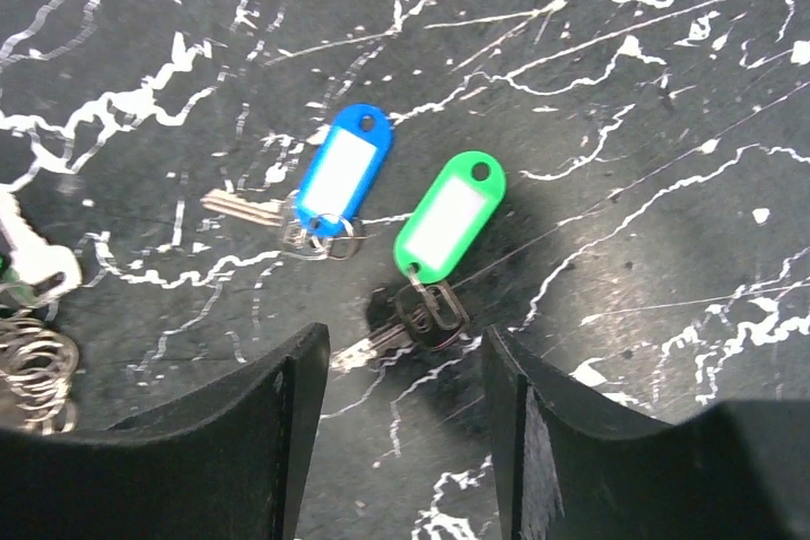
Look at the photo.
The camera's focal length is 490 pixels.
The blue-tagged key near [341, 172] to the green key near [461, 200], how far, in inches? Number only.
1.7
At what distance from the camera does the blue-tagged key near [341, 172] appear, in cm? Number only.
16.9
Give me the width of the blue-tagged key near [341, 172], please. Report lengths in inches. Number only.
0.9
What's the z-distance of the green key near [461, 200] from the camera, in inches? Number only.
6.4
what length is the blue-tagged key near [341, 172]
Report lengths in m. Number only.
0.048
